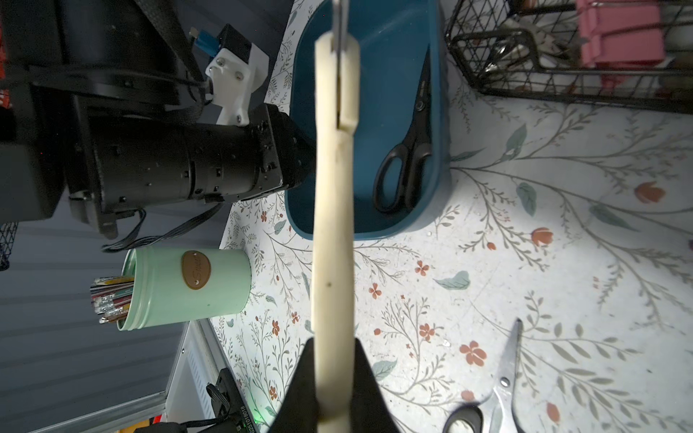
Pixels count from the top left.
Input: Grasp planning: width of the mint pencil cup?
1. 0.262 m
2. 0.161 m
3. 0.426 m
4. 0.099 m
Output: 4
